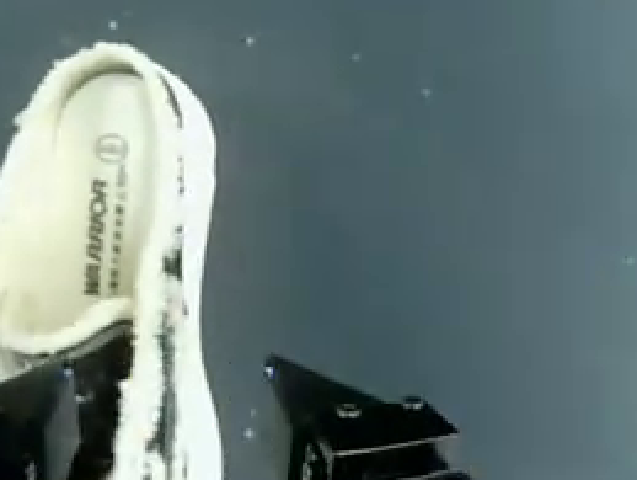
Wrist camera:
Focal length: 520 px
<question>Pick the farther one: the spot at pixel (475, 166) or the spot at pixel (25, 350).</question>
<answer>The spot at pixel (475, 166)</answer>
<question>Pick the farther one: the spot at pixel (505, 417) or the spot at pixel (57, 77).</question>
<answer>The spot at pixel (505, 417)</answer>
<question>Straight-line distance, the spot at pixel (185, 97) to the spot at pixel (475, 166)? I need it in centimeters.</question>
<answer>13.4 cm</answer>
